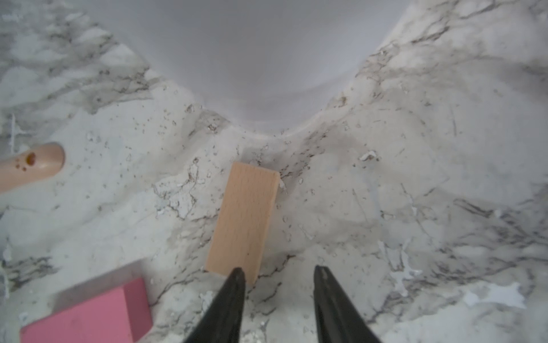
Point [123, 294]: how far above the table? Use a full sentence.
Point [123, 294] is 1.6 centimetres above the table.

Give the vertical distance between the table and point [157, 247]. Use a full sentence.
Point [157, 247] is 0.0 centimetres above the table.

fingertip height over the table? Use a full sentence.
The tool tip's height over the table is 2.3 centimetres.

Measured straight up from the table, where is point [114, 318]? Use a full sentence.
Relative to the table, the height of point [114, 318] is 1.6 centimetres.

